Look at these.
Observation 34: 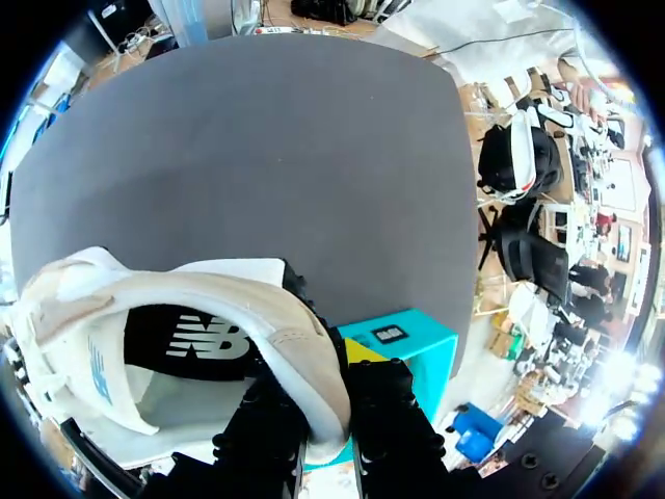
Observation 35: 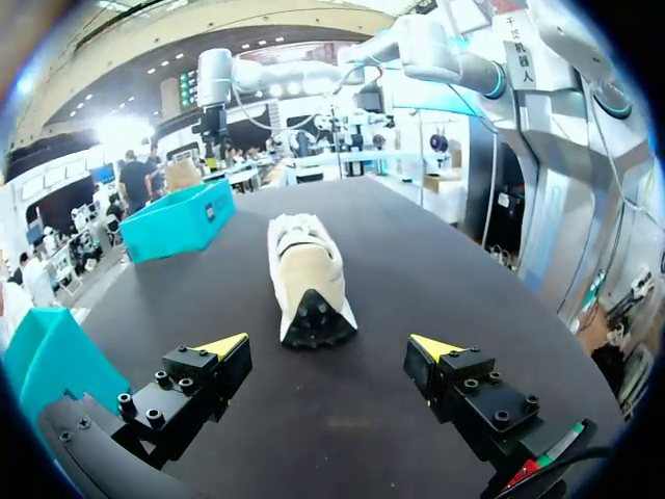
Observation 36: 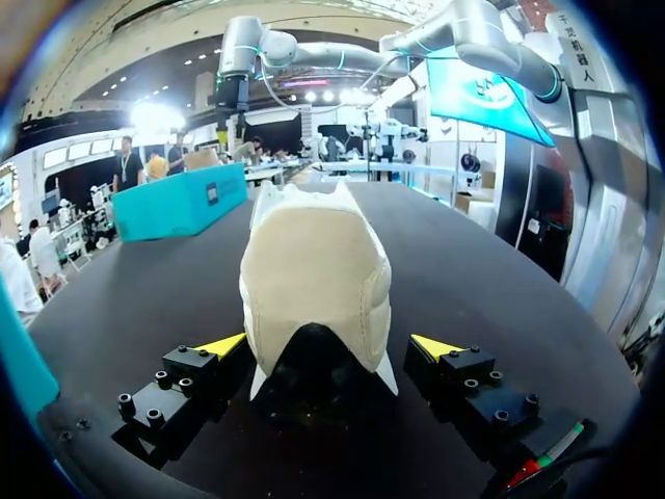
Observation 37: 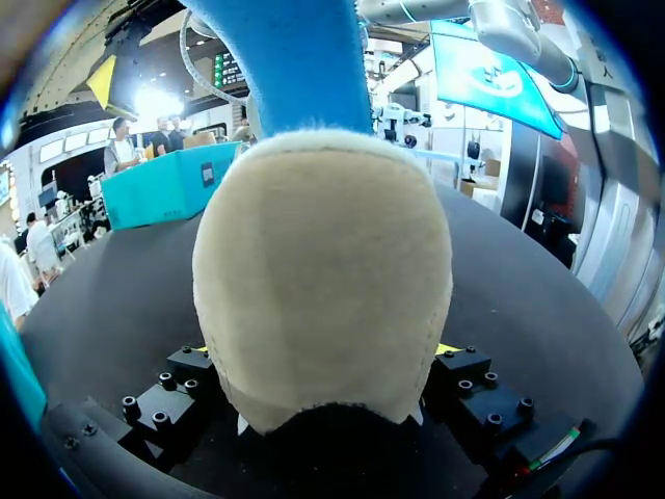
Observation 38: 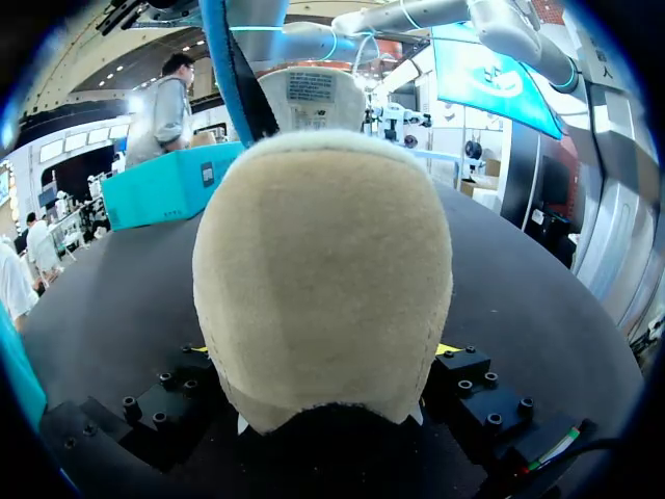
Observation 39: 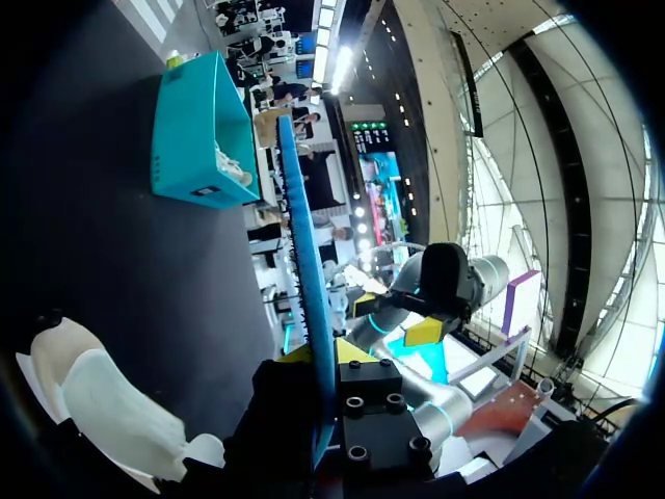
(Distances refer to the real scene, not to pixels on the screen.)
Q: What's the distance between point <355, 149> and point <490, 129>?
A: Approx. 424.7 cm.
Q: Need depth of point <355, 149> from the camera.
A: Approx. 644.5 cm.
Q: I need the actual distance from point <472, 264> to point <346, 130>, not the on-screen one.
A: Approx. 727.5 cm.
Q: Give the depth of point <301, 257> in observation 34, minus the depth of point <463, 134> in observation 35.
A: -110.8 cm.
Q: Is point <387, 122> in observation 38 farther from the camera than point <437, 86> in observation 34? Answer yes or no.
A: Yes.
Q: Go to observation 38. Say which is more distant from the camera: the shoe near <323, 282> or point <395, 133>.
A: Point <395, 133>.
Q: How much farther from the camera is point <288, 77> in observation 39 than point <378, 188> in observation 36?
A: 385.3 cm.
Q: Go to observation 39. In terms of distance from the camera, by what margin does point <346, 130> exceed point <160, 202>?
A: Approx. 603.6 cm.
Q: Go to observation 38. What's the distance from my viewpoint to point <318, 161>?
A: Approx. 3.9 cm.
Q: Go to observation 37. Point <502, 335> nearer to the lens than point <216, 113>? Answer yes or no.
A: Yes.
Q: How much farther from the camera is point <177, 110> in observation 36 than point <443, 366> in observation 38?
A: 370.7 cm.
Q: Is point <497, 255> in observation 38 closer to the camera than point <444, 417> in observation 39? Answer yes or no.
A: Yes.
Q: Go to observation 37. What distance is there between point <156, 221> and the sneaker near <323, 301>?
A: Approx. 49.8 cm.
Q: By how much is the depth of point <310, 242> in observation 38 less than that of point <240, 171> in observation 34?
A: 28.5 cm.
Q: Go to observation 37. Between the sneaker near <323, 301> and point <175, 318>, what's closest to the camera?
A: The sneaker near <323, 301>.
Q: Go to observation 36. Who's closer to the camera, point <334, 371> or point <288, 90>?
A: Point <334, 371>.
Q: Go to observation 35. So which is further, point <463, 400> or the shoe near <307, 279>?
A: The shoe near <307, 279>.
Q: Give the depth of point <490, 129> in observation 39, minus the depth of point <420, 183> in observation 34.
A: 348.6 cm.
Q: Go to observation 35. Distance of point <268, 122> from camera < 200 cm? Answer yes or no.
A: No.
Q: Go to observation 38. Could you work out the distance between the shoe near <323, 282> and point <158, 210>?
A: Approx. 48.3 cm.
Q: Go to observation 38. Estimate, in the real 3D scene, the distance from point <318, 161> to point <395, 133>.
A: Approx. 327.8 cm.
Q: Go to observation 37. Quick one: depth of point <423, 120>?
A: Approx. 233.9 cm.
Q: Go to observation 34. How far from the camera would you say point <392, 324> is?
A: Approx. 40.1 cm.
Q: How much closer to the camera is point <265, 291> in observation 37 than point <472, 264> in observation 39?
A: 28.0 cm.
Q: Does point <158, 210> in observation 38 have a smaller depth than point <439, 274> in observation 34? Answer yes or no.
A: Yes.
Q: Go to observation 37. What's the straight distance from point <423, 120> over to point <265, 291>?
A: Approx. 317.6 cm.
